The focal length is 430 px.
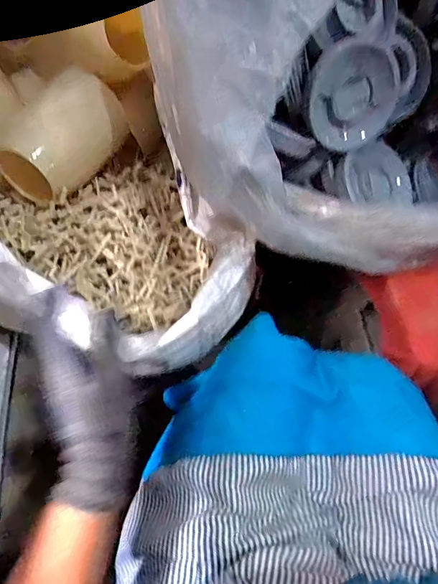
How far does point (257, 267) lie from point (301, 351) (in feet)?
0.706

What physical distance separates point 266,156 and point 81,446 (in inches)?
13.84

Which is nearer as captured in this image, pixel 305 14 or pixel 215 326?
pixel 305 14

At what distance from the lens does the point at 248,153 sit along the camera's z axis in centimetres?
48.6

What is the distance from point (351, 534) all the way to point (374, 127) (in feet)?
1.725

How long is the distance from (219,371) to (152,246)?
25.5cm

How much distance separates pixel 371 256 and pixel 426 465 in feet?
0.900

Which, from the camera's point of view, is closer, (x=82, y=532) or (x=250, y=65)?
(x=82, y=532)

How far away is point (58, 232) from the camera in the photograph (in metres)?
0.640

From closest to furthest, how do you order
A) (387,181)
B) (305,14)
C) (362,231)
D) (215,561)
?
(215,561) < (305,14) < (362,231) < (387,181)

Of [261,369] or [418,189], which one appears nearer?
[261,369]

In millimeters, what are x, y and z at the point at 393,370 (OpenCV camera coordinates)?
(211, 95, 514)

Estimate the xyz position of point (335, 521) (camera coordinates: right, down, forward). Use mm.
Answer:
(122, 240, 446)

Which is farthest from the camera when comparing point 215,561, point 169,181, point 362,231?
point 169,181

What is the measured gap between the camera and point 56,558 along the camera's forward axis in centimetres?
30.6

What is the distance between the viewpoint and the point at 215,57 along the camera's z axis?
1.502 feet

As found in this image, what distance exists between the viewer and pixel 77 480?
331 millimetres

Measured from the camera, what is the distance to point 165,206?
0.725 metres

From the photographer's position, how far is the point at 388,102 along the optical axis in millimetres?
612

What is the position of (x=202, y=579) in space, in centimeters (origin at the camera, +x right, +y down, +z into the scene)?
(-1.5, 26.2, 38.9)

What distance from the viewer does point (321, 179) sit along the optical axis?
0.671 m

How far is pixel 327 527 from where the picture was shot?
1.441ft

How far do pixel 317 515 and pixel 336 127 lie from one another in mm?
490
